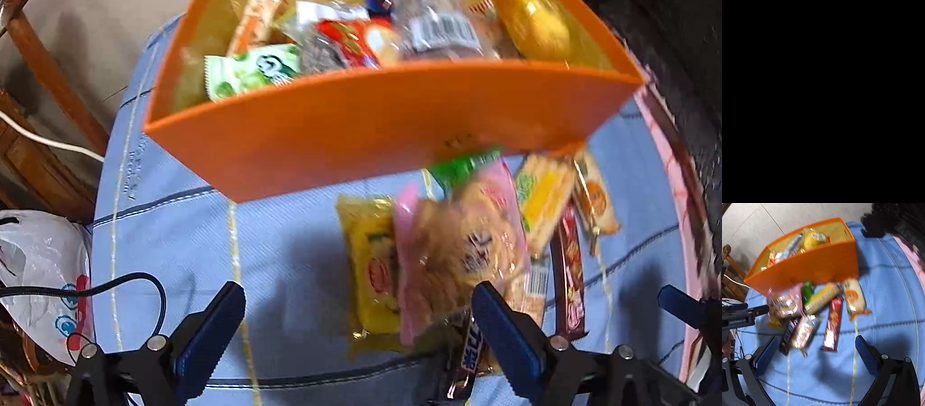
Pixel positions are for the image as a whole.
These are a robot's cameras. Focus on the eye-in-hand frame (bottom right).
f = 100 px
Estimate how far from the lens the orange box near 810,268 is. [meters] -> 0.202
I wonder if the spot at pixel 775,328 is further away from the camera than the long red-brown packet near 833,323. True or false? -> true
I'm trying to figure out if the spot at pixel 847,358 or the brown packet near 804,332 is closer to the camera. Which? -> spot at pixel 847,358
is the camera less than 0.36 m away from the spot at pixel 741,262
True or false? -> false
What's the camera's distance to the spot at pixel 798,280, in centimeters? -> 23.8
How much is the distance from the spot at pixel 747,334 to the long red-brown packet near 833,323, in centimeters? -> 34.4
